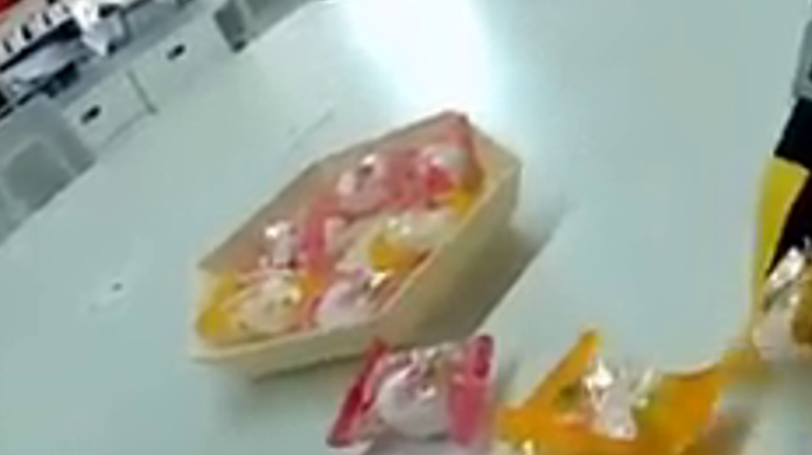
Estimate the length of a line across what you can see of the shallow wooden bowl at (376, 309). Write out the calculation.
Actual size ~ 19.2 cm
Opposite edges: (220, 367), (493, 142)
Size in pixels = sqrt((493 - 220)**2 + (367 - 142)**2) = 354 px
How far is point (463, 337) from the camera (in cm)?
32.4
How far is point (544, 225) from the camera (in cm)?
37.5
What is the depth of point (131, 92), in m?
2.388
